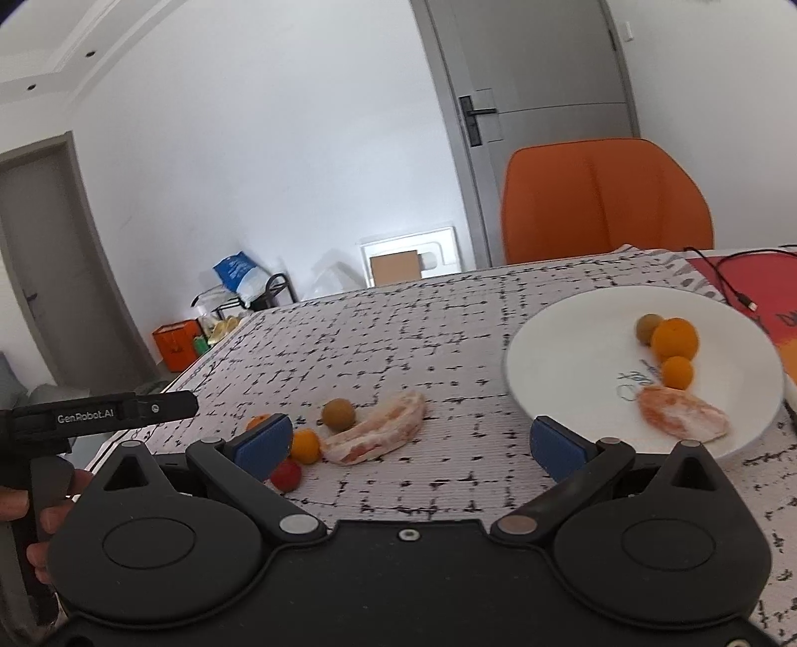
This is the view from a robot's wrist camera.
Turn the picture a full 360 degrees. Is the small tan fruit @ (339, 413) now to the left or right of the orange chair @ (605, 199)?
left
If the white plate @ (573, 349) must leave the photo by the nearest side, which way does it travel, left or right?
right
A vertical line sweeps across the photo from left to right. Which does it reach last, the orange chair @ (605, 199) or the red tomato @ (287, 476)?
the orange chair
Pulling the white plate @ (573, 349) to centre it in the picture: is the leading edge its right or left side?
left
